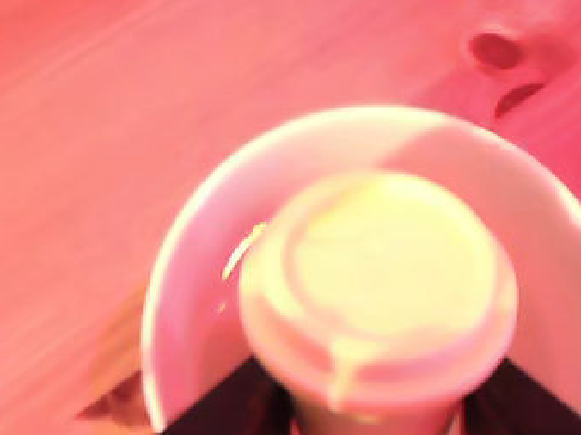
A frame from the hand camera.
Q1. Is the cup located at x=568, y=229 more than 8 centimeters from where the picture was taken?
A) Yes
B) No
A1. A

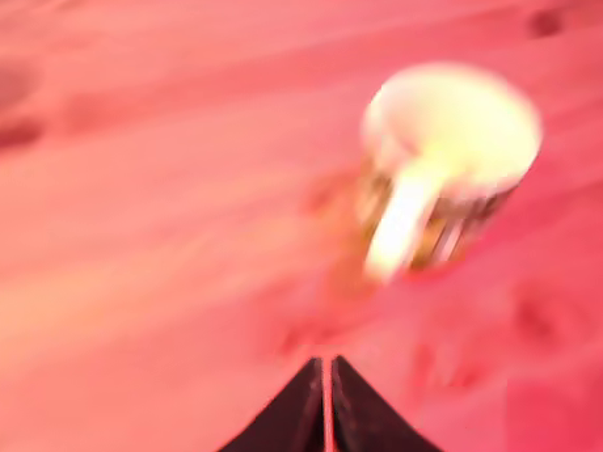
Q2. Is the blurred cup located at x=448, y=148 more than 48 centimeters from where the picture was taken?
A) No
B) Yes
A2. A

